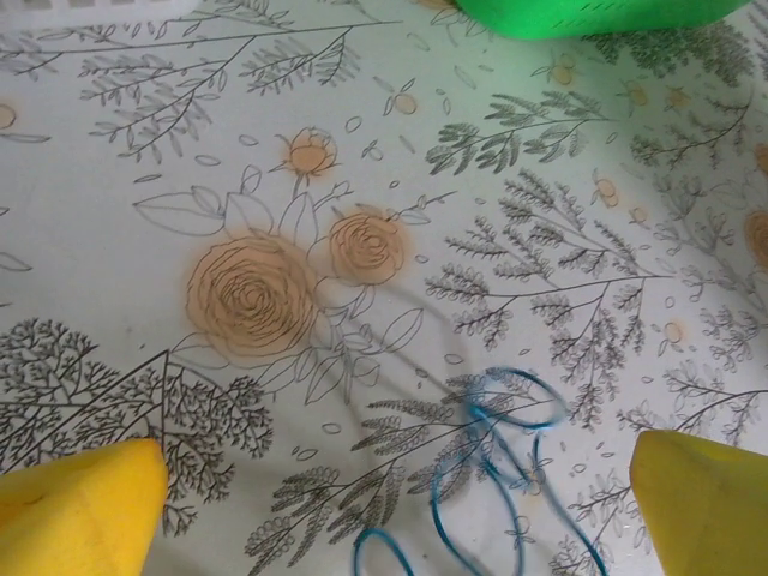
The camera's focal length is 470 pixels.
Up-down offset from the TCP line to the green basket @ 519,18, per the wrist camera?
Up 8.9 cm.
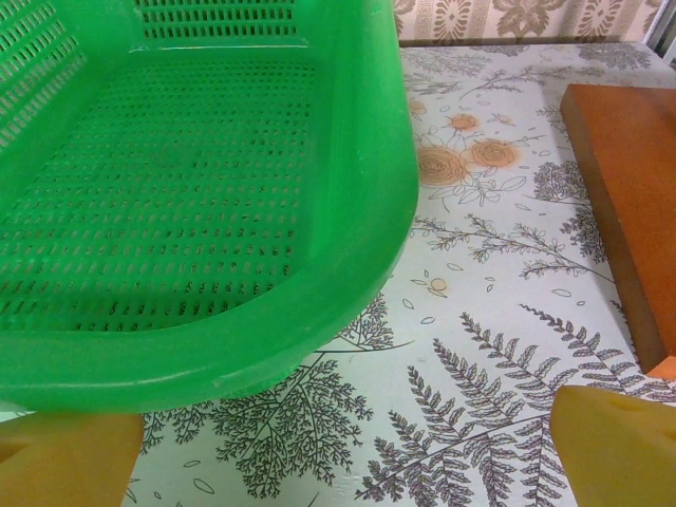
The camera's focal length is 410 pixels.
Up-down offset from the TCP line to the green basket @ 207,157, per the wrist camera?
Up 1.6 cm.
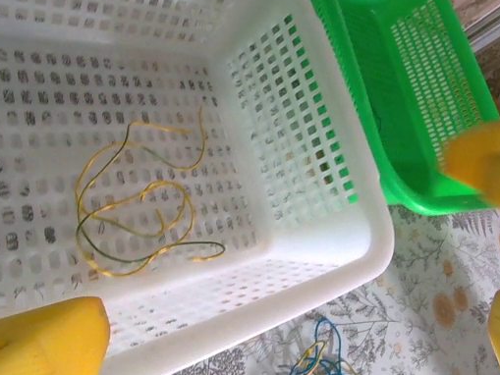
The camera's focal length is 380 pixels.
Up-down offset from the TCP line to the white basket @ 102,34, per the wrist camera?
Up 4.0 cm.
